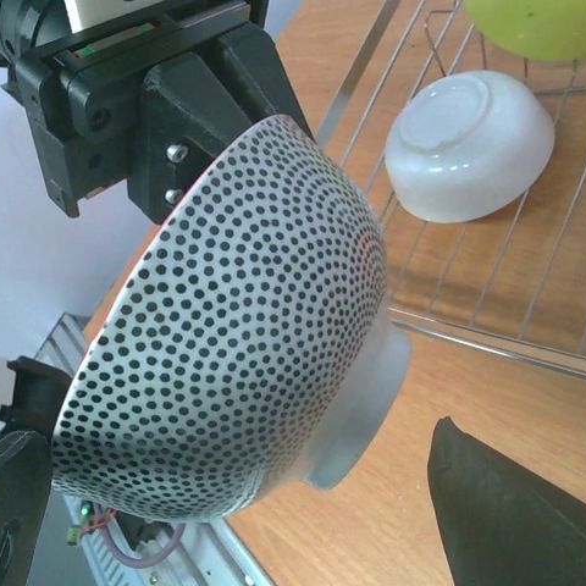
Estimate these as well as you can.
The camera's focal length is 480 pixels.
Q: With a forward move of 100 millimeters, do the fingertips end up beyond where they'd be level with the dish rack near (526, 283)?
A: no
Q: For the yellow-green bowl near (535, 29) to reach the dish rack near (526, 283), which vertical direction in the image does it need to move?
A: down
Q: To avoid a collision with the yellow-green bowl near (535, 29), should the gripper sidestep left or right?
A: left
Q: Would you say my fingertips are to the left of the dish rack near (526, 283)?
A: yes
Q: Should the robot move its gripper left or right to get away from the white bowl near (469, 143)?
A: left
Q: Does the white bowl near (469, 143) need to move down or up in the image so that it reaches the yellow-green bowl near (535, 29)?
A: up
